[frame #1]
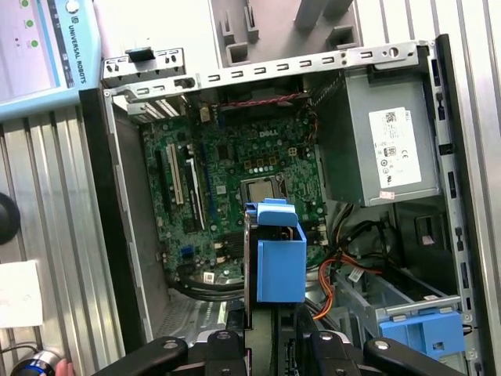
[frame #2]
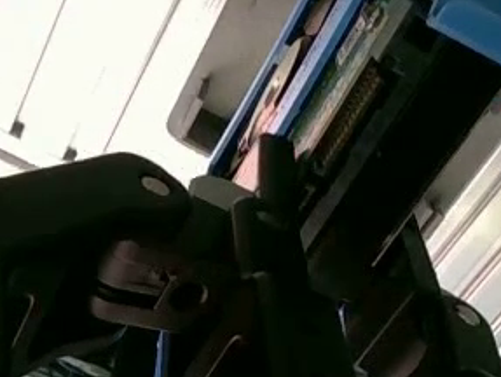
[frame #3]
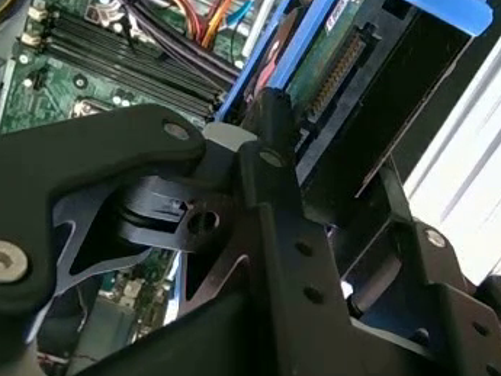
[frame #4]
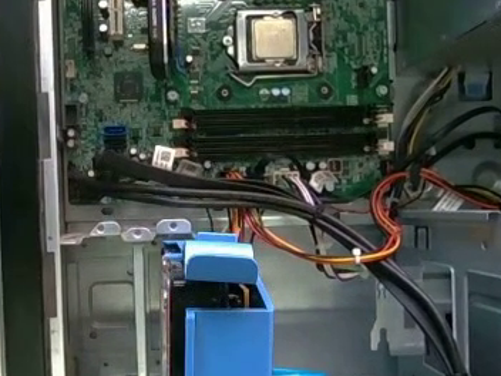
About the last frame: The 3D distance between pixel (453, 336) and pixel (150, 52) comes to ten inches.
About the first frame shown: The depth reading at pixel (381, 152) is twelve inches.
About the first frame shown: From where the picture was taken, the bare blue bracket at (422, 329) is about twelve inches away.
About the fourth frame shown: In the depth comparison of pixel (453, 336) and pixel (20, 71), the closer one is pixel (20, 71).
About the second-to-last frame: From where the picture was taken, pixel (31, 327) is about three inches away.
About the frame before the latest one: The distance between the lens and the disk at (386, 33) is five inches.
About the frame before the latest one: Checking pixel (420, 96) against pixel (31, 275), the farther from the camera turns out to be pixel (420, 96).
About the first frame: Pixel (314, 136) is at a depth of eighteen inches.
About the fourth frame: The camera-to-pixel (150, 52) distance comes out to fourteen inches.
